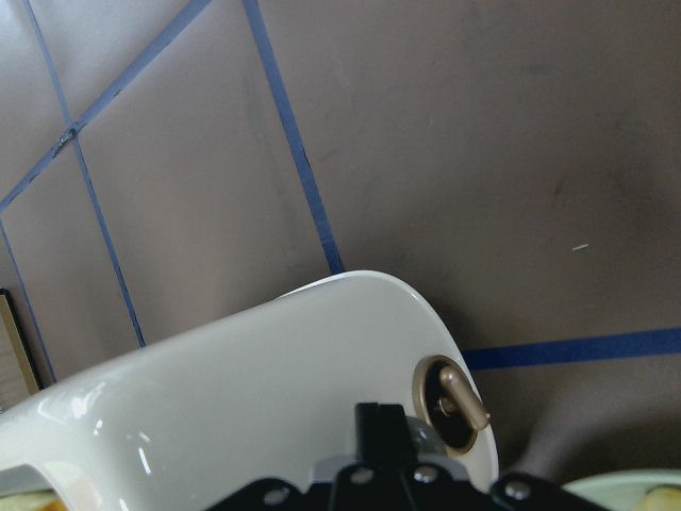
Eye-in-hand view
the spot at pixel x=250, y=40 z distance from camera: 11.0 in
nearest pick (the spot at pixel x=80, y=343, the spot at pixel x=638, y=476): the spot at pixel x=638, y=476
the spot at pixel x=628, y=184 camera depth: 7.2 in
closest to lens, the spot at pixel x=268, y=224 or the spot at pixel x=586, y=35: the spot at pixel x=586, y=35
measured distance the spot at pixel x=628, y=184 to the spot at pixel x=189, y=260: 11.3 in
